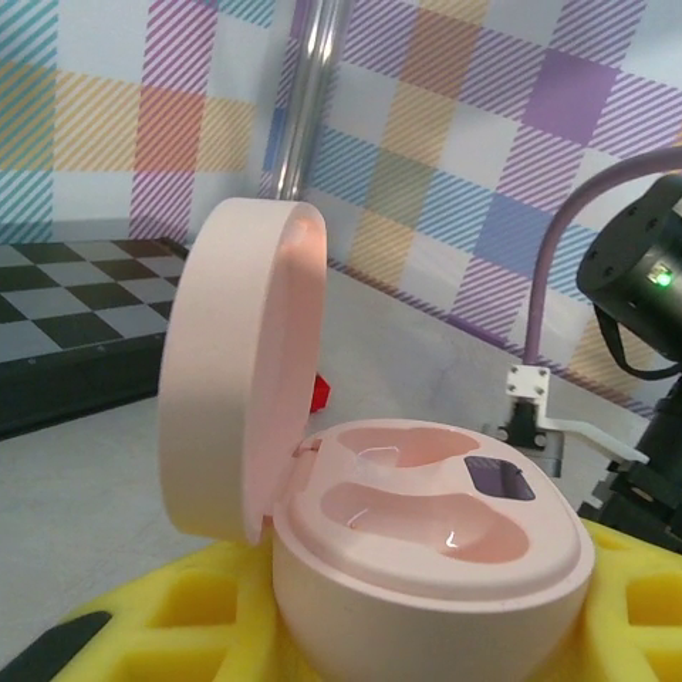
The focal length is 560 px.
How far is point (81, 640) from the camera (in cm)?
5.5
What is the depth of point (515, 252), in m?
0.731
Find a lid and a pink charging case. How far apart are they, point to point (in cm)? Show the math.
Lid: pixel (242, 344), depth ~ 5.4 cm
Pink charging case: pixel (435, 560), depth ~ 5.6 cm
Gap across the image ~ 2.9 cm
Depth gap = 5.6 - 5.4 = 0.2 cm
Total distance = sqrt(gap across the image**2 + depth gap**2) = sqrt(2.9**2 + 0.2**2) = 2.9 cm
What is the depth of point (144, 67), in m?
0.547
